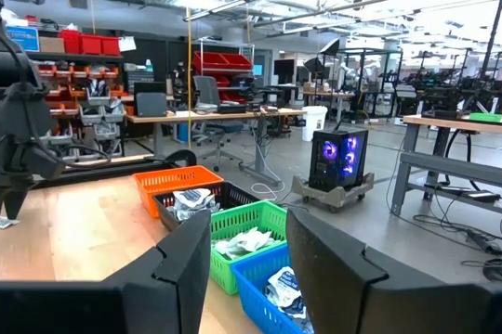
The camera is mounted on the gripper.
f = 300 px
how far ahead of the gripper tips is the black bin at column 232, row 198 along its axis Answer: ~40.6cm
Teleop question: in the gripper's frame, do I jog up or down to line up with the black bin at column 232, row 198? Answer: down
